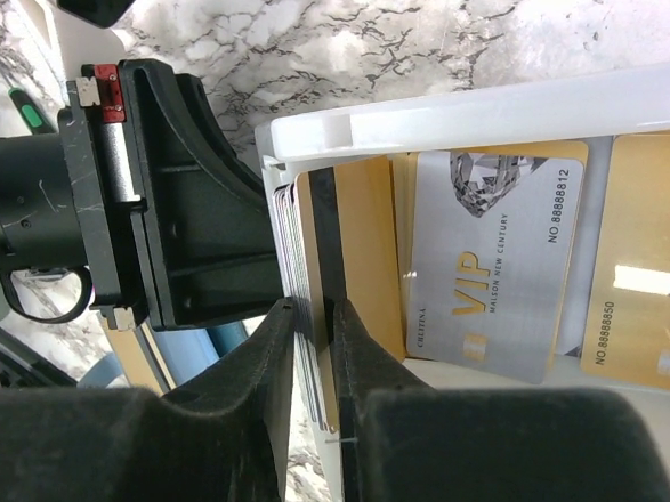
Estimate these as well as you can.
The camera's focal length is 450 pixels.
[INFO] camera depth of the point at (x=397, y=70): 17.7 centimetres
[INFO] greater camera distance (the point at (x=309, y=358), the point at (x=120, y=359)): The point at (x=120, y=359)
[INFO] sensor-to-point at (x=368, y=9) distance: 17.6 centimetres
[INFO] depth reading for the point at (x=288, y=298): 14.2 centimetres
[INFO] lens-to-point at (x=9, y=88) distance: 34.4 centimetres
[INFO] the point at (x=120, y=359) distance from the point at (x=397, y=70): 30.4 centimetres
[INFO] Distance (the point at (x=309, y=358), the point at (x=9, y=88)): 35.6 centimetres
